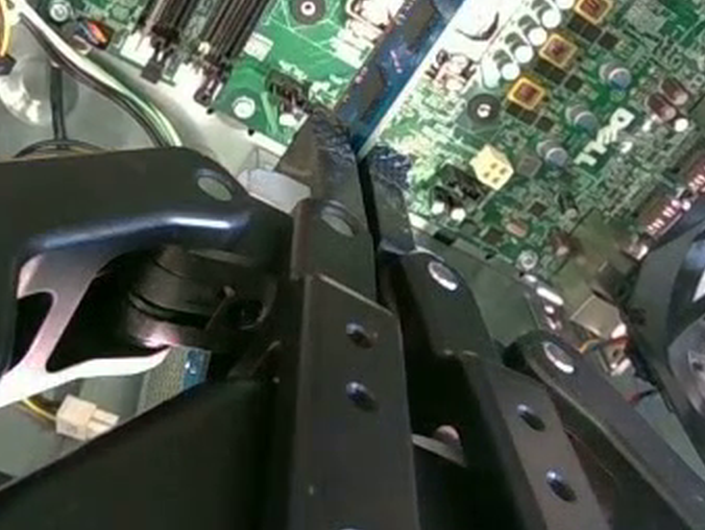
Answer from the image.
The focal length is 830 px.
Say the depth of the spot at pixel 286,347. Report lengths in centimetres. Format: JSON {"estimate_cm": 9.1}
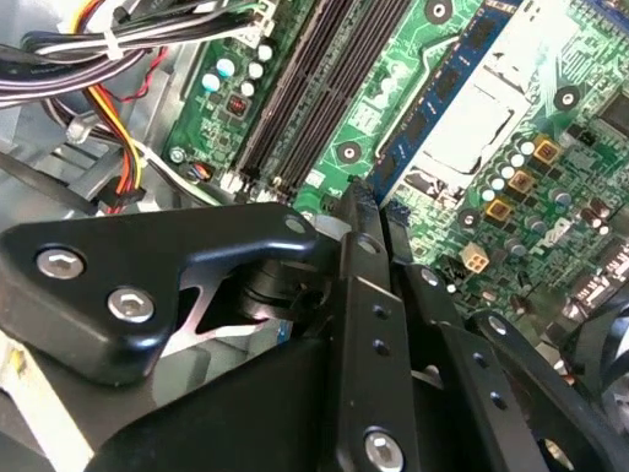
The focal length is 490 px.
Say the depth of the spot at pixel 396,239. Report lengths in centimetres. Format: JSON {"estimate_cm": 13.9}
